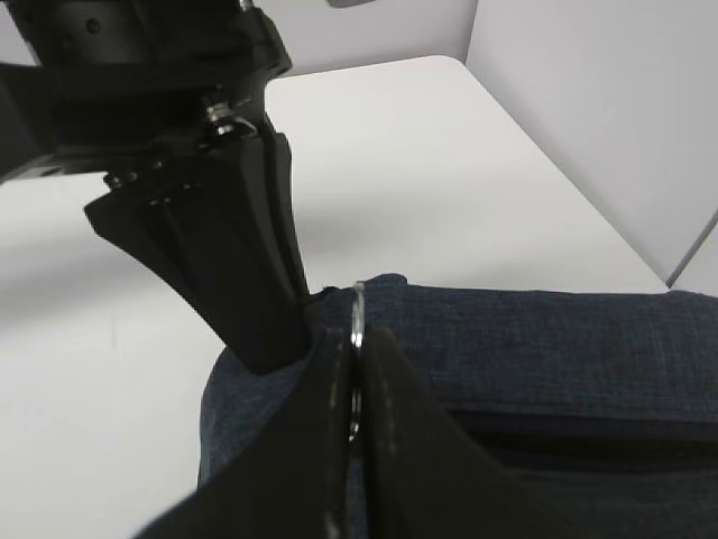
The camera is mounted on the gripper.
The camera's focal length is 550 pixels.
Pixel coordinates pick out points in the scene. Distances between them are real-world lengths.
distance the point at x=385, y=445 and the point at x=123, y=377
Reply in plain English.
Around 14.2 inches.

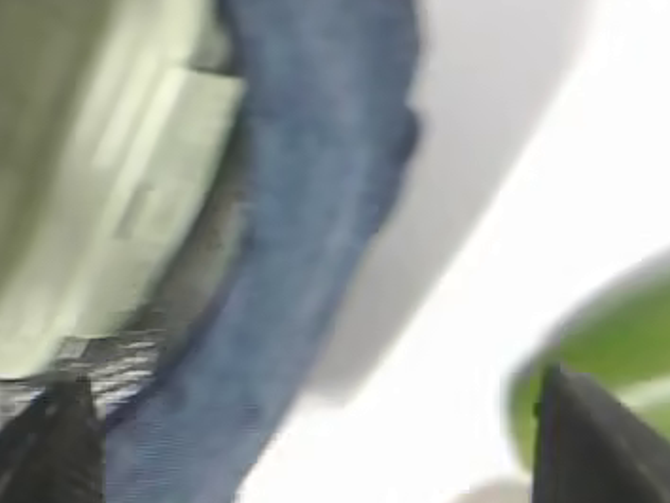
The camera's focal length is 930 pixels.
distance the point at x=614, y=195 and the point at x=599, y=27
Reply in plain English.
Around 1.8 inches.

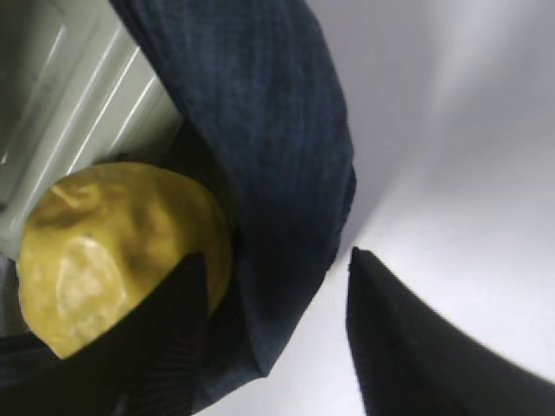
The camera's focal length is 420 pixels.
distance the point at x=541, y=279 and the point at x=344, y=279
Reply in plain English.
Around 3.1 inches.

